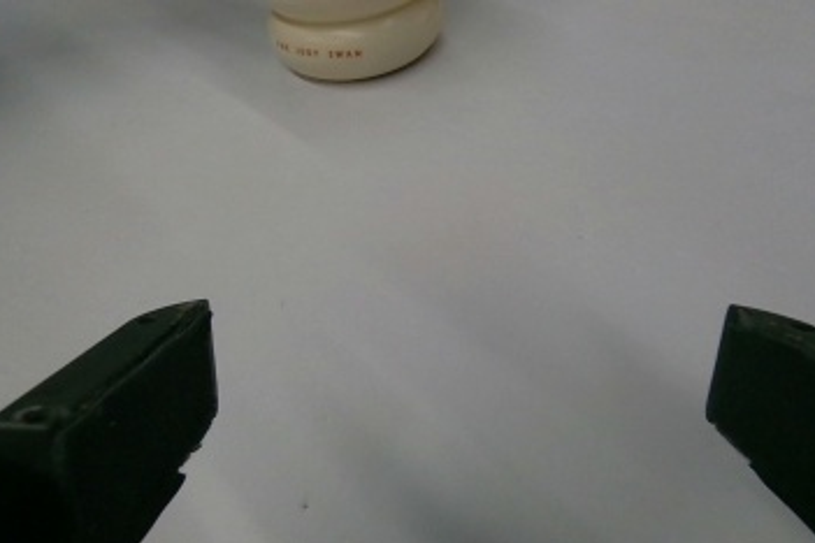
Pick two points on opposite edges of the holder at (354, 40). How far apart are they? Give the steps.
True size ~ 9.1 cm
Edges: (272, 41), (435, 41)
Apparent size = 435 - 272 = 163 px
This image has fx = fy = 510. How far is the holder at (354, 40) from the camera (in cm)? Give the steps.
Distance = focal length * true size / apparent size = 510 * 9.1 / 163 = 28.5 cm
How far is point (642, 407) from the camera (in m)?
0.146
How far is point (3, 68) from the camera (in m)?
0.358
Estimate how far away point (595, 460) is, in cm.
13.9
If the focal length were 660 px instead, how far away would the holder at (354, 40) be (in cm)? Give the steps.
Distance = focal length * true size / apparent size = 660 * 9.1 / 163 = 36.8 cm
